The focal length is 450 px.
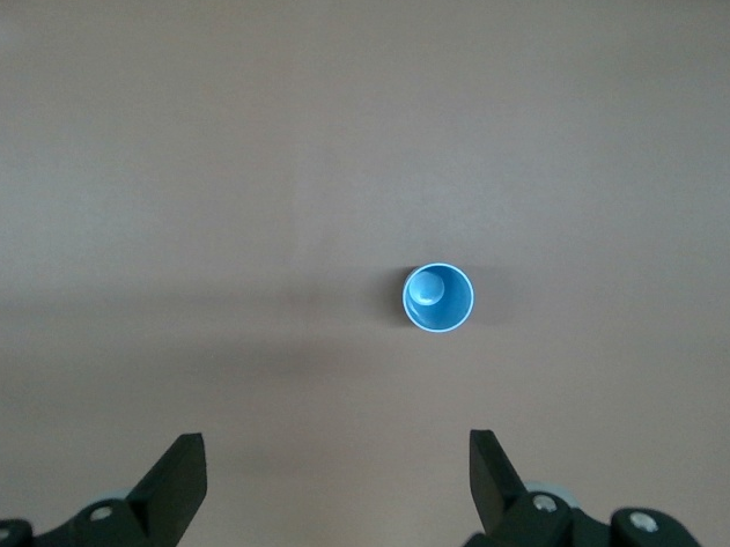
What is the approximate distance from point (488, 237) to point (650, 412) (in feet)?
1.09

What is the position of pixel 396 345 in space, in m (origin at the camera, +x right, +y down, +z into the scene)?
(0.043, 0.098, 0.613)

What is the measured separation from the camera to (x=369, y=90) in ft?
1.93

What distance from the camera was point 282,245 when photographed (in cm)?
60.5

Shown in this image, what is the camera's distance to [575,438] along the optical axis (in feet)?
2.02

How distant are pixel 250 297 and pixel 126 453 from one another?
0.948 feet

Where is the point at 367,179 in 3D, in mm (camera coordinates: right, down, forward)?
(3, -125, 596)

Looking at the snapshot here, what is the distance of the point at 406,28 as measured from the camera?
1.902 ft

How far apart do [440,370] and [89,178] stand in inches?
21.38

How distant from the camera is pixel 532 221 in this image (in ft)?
1.96

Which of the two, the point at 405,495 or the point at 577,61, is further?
the point at 405,495

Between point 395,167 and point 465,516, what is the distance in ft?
1.64

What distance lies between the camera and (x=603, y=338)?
60.5 cm

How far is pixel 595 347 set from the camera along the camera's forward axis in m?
0.61

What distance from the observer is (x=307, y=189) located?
0.60m

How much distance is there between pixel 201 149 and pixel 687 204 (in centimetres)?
65.2

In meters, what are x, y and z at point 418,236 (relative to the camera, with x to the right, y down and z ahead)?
(0.071, -0.050, 0.601)

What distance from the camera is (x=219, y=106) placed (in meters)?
0.59

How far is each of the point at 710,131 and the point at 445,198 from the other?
0.36 meters
